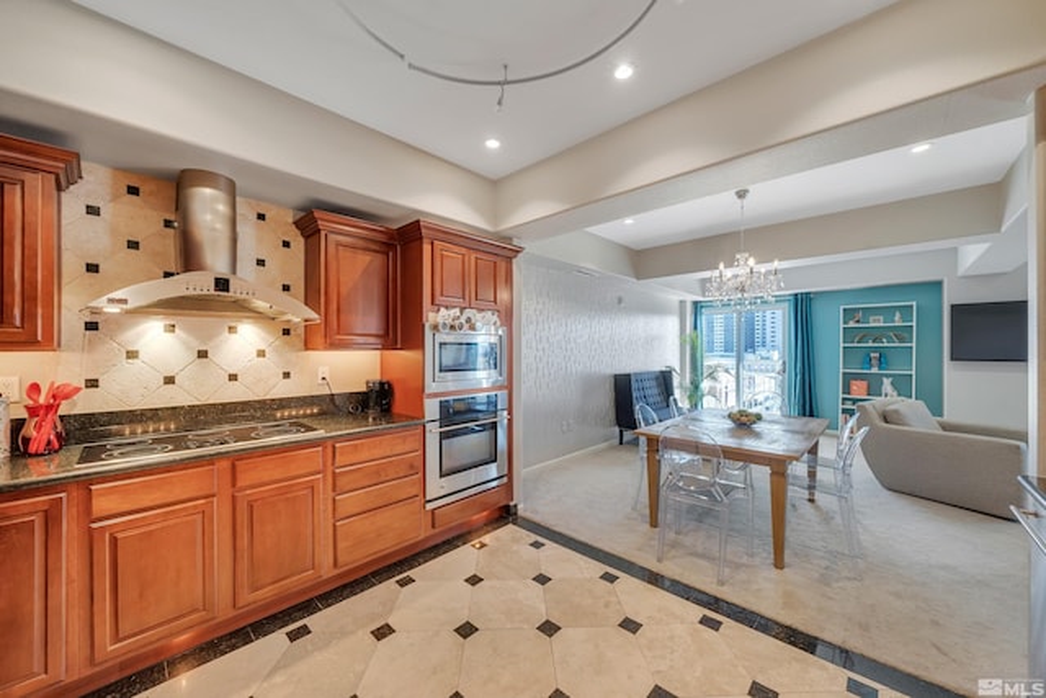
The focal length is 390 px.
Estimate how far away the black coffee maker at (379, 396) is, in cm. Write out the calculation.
Opposite edges: (379, 379), (379, 413)
Actual size ≈ 26.3 cm
Apparent size = 413 − 379 = 34 px
Depth = focal length × actual size ÷ apparent size = 390 × 26.3 ÷ 34 = 301.7 cm
